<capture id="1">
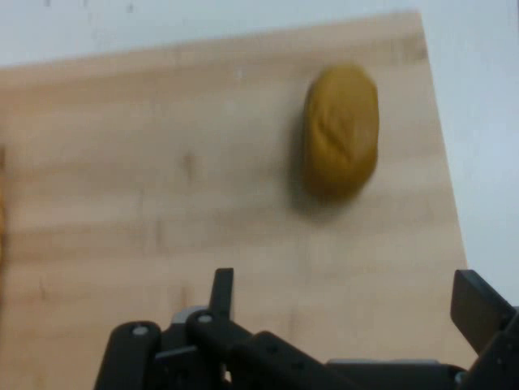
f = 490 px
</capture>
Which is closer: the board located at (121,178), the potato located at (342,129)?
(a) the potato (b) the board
(a) the potato
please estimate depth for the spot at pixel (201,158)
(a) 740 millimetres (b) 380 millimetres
(b) 380 millimetres
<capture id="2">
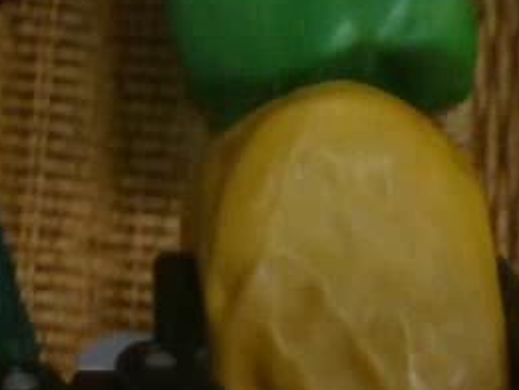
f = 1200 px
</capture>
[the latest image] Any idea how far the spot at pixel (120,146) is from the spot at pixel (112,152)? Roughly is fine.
3 millimetres.
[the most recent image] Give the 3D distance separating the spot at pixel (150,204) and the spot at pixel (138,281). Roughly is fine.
21 millimetres.
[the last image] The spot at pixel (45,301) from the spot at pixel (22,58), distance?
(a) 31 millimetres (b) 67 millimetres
(b) 67 millimetres
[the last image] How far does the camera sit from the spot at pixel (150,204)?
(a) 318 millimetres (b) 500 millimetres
(a) 318 millimetres
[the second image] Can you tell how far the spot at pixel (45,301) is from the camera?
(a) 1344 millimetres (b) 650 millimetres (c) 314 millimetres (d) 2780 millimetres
(c) 314 millimetres
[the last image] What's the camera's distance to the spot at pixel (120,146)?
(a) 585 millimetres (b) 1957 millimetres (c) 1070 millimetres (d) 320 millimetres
(d) 320 millimetres
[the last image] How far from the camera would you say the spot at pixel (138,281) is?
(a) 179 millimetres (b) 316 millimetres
(b) 316 millimetres
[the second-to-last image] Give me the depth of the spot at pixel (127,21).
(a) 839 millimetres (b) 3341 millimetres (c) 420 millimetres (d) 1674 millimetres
(c) 420 millimetres
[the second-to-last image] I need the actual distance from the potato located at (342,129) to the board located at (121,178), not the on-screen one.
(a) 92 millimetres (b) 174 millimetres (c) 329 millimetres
(b) 174 millimetres
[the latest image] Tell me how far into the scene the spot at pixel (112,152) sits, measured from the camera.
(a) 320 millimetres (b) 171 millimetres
(a) 320 millimetres
